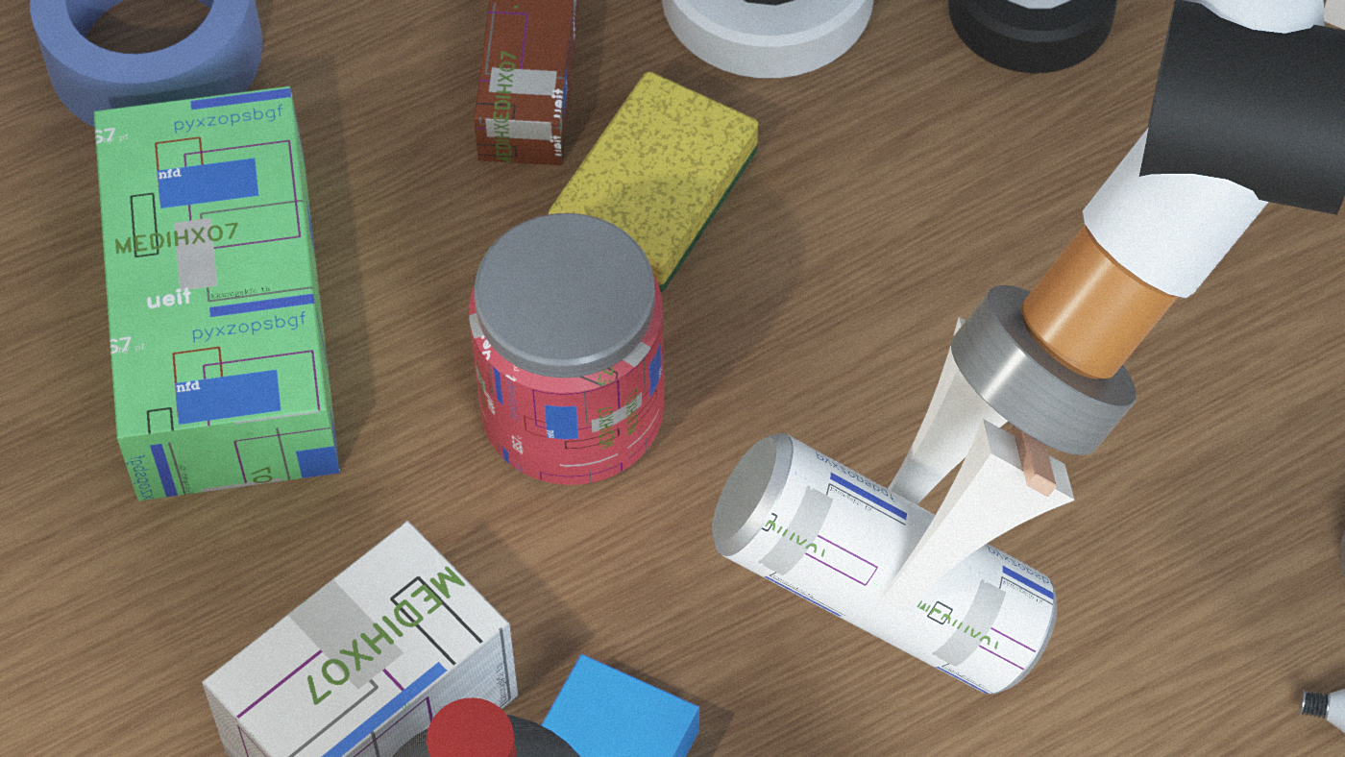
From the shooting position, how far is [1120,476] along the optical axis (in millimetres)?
1439

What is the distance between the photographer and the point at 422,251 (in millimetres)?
1506

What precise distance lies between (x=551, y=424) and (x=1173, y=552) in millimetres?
301

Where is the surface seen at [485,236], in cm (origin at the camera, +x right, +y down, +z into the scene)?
(-9.4, -7.1, 151.0)

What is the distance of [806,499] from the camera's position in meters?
1.142

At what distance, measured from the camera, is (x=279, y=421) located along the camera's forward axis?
4.562ft

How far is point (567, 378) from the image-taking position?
4.442 feet

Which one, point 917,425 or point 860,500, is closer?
point 860,500

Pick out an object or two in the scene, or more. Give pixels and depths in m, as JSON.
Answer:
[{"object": "box", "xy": [365, 660], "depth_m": 1.306}]

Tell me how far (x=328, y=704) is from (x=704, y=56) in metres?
0.435

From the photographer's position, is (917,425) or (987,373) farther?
(917,425)

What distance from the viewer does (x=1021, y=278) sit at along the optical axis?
4.907 ft

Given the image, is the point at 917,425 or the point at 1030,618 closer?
the point at 1030,618

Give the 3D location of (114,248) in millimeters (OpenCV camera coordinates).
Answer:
(-266, -62, 1433)

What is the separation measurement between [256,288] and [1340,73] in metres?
0.570

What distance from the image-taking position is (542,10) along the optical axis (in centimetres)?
153.4

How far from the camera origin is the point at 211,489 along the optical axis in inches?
56.52

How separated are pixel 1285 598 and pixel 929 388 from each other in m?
0.198
